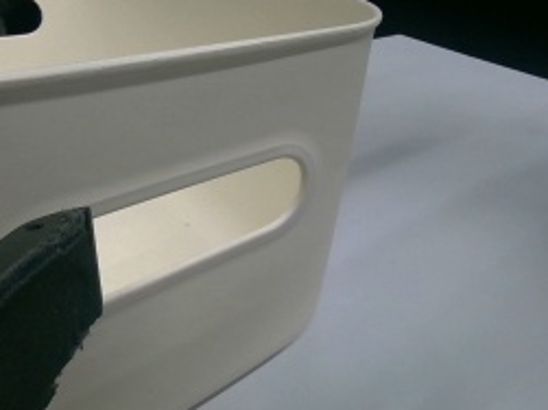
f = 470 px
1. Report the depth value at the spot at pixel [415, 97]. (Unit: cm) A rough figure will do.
51 centimeters.
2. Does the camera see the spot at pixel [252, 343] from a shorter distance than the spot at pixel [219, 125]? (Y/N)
N.
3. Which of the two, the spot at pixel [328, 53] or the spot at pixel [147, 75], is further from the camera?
The spot at pixel [328, 53].
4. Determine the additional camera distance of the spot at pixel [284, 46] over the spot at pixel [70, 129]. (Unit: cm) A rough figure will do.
3 centimeters.
